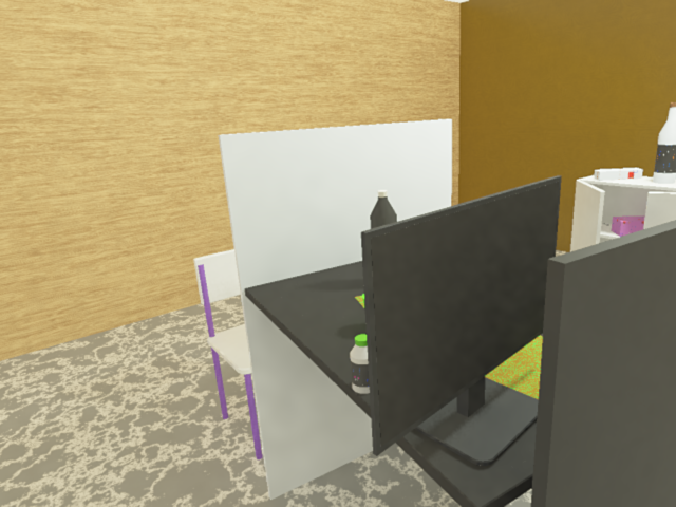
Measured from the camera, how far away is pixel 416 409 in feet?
2.32

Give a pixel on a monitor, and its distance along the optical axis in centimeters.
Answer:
(457, 318), 73.7 centimeters

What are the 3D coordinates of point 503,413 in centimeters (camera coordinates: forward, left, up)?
(84.0, -30.8, -29.7)

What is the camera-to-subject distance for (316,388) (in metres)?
1.84

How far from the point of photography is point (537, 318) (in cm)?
93.3

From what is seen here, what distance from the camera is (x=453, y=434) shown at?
0.80m

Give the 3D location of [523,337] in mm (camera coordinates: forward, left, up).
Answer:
(907, -374, -169)

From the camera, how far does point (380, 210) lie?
145.8 cm

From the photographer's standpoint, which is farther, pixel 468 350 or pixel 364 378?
pixel 364 378

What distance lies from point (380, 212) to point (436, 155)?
1.822ft

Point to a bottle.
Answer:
[359, 365]

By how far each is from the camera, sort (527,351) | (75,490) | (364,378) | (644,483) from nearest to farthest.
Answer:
1. (644,483)
2. (364,378)
3. (527,351)
4. (75,490)

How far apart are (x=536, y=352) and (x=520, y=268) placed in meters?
0.31

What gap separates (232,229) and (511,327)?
0.98 meters

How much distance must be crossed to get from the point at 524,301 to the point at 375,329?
41.5cm

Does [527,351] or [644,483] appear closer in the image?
[644,483]

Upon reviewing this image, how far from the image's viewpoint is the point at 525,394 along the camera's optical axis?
88.8 centimetres

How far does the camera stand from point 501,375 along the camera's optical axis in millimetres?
975

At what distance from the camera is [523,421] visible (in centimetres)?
81.2
